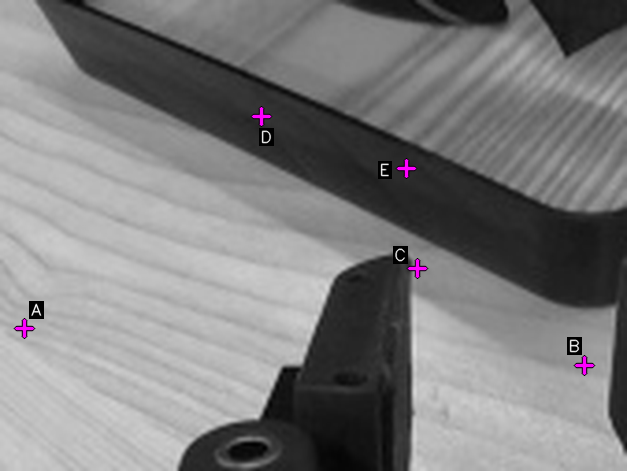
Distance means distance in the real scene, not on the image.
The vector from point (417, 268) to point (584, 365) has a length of 45mm.
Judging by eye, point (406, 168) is 169mm from the camera.
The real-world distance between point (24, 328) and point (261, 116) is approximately 75mm.
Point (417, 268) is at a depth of 182mm.
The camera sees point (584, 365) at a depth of 155mm.
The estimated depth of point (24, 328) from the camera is 201mm.
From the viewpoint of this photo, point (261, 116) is 200mm away.
